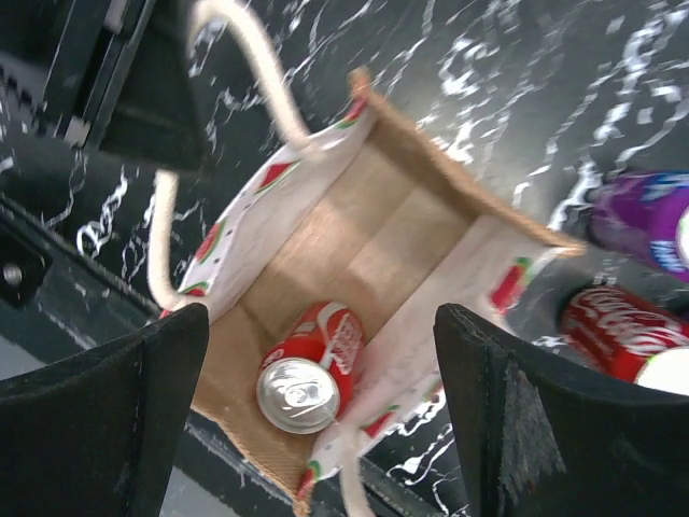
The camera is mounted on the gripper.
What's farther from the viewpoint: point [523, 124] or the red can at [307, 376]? point [523, 124]
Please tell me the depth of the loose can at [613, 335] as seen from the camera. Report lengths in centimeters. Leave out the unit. 27.1
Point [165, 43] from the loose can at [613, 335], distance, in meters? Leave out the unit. 0.302
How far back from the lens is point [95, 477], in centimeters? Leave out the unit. 7.6
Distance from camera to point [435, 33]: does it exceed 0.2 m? Yes
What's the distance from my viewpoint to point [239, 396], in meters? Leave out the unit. 0.281
